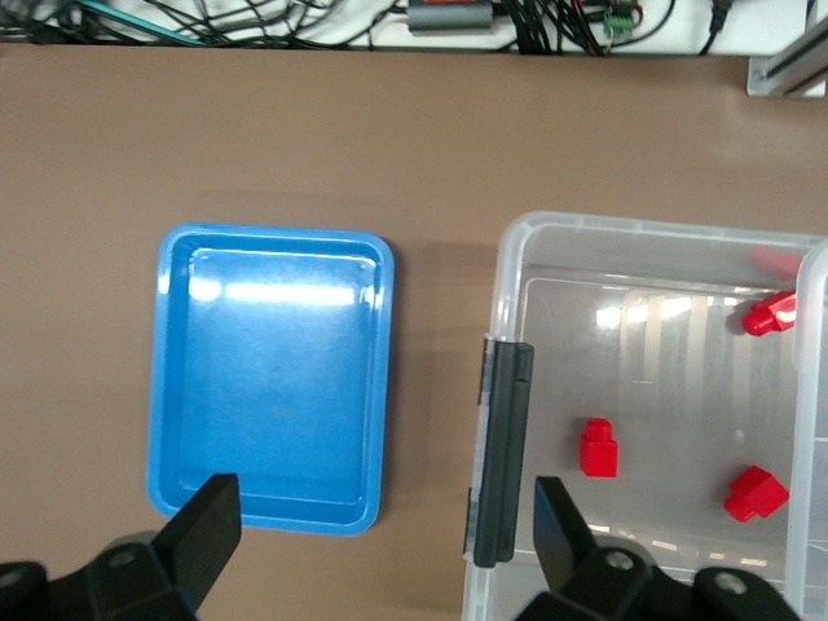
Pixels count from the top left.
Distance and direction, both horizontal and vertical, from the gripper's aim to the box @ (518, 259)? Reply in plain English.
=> About 87 millimeters right and 86 millimeters up.
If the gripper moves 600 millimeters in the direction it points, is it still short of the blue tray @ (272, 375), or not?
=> no
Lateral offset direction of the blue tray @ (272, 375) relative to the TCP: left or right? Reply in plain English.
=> Confirmed: left.
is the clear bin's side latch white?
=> No, it's dark grey.
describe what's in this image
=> Two black gripper parts reach in over a brown surface holding a shallow tray and a clear plastic bin with small parts in it, with cables along the top edge.
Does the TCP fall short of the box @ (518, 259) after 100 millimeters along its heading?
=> yes
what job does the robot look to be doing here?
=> It looks like a pick-and-place job moving parts between the bin and the tray.
